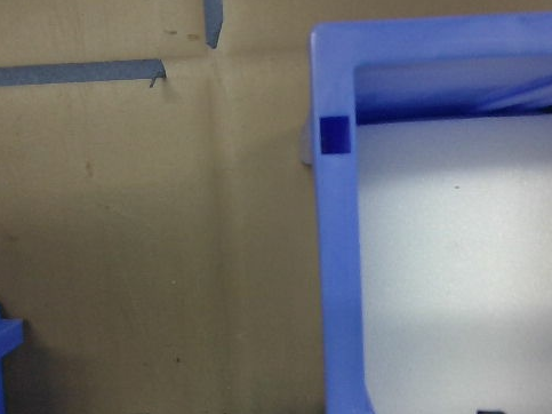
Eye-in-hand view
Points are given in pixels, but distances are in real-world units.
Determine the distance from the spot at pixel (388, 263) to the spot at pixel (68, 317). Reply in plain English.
Estimated: 17.8 centimetres.
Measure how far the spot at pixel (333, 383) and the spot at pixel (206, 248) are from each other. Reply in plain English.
Roughly 14.8 centimetres in a straight line.
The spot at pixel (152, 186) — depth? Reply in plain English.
I'd say 28.5 centimetres.
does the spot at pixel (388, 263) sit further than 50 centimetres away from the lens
No.
